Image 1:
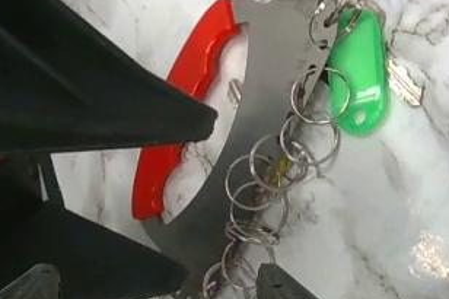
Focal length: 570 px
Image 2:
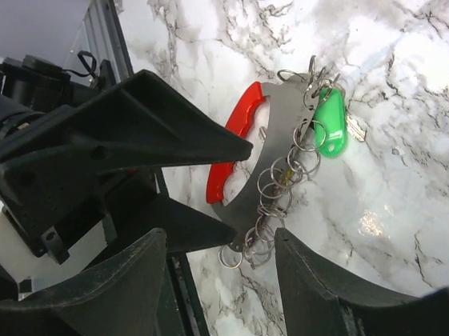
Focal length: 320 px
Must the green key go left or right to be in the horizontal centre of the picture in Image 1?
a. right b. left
b. left
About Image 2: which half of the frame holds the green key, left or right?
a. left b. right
b. right
